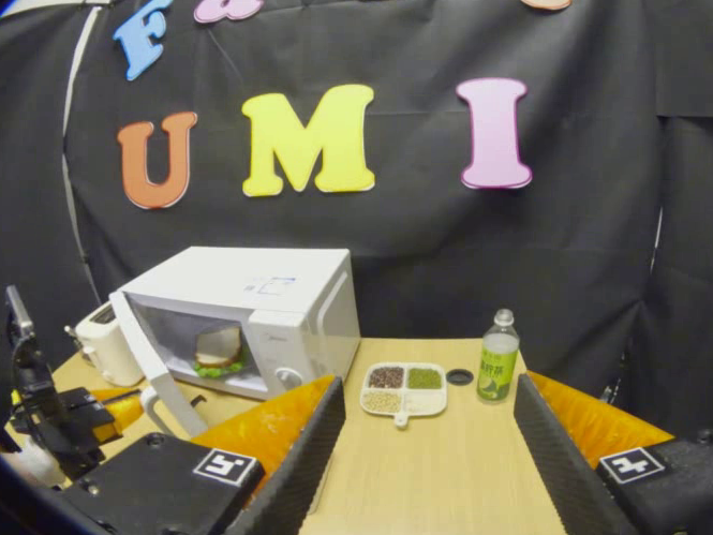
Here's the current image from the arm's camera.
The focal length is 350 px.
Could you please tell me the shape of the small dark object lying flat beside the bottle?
It is round.
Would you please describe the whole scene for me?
A light wooden tabletop holds several kitchen items in front of a black cloth backdrop decorated with colourful letters. Gripper jaws with black and orange parts reach in from the bottom of the view, with square printed markers on either side.
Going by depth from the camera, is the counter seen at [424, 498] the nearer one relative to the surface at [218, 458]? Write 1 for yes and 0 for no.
0
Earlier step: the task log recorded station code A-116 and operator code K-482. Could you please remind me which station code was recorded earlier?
The station code recorded earlier was A-116.
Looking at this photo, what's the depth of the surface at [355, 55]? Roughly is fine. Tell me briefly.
71 centimetres or so.
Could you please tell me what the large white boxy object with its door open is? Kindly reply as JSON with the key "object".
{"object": "microwave oven"}
